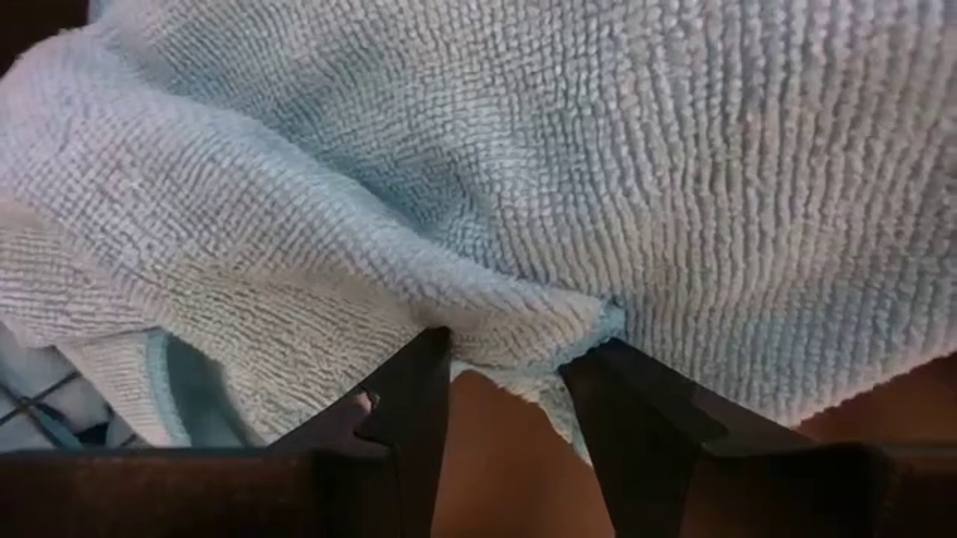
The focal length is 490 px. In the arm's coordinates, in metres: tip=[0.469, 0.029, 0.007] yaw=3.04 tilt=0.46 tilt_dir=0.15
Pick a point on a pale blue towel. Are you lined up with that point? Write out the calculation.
Pale blue towel: at (515, 332)
Spot straight below the gripper: (516, 352)
Gap right in the picture: about 0.003 m
Gap up in the picture: about 0.012 m
Picture right, in the arm's axes = (cos(yaw), sin(yaw)) = (cos(3.04), sin(3.04)) = (-0.995, 0.101)
Picture up, in the arm's axes = (-sin(yaw), cos(yaw)) = (-0.101, -0.995)
Move = gap right * picture right + gap up * picture up = 0.003 * (-0.995, 0.101) + 0.012 * (-0.101, -0.995) = (-0.004, -0.012) m
Target = tip + move = (0.469, 0.029) + (-0.004, -0.012) = (0.465, 0.017) m
Length of the move = sqrt((-0.004)^2 + (-0.012)^2) = 0.013 m
Lined up (within 0.02 m)? 0.013 < 0.02, so yes
